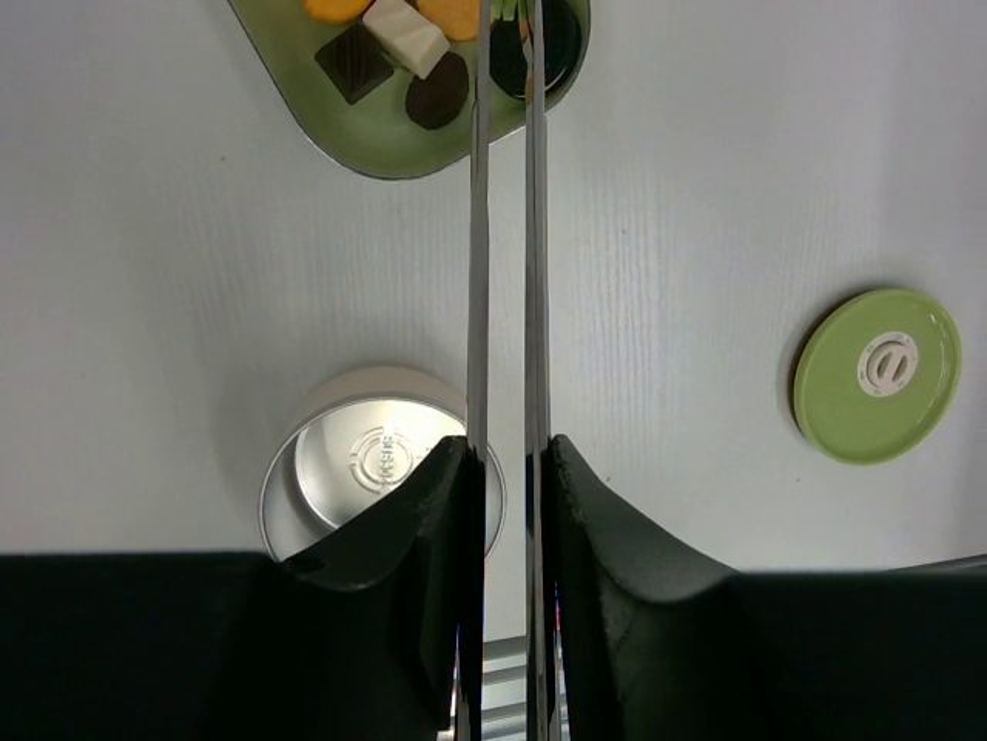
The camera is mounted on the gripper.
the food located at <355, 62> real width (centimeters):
2.7
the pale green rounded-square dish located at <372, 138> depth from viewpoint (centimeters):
28.1
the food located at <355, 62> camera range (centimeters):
27.5
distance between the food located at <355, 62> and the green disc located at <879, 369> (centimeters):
35.4
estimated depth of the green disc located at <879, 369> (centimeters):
37.9
